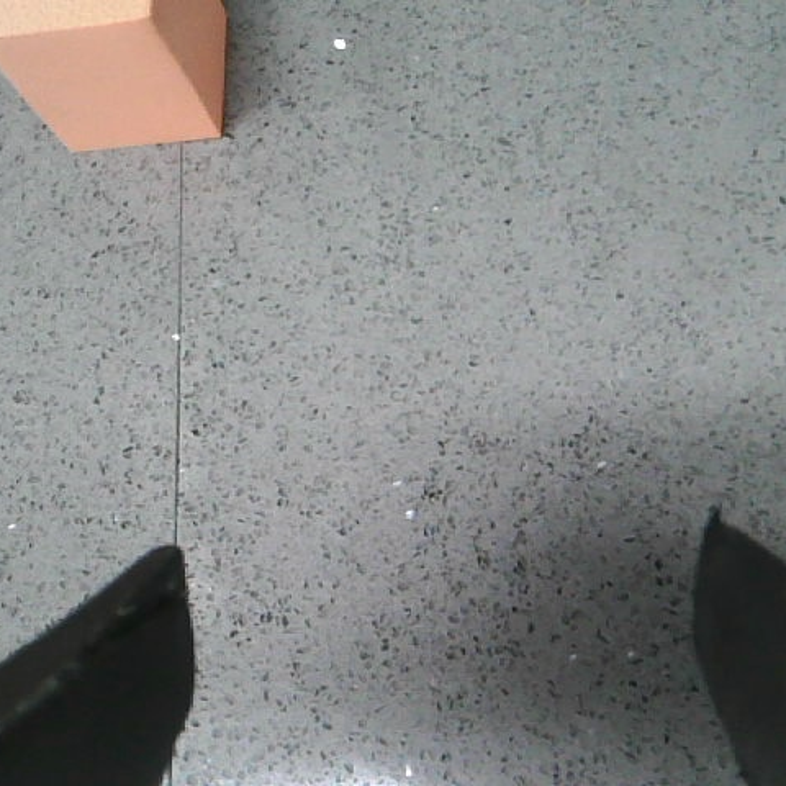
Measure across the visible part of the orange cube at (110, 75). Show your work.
Actual span ~ 7.7 cm
Edges: (5, 75), (225, 75)
Apparent span = 225 - 5 = 220 px
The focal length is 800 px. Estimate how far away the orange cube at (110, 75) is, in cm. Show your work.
Depth = focal length * actual span / apparent span = 800 * 7.7 / 220 = 28.0 cm
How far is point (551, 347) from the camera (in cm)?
27.2
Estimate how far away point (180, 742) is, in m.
0.239
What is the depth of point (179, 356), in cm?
28.2
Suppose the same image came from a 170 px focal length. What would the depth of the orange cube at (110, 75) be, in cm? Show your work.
Depth = focal length * actual span / apparent span = 170 * 7.7 / 220 = 6.0 cm
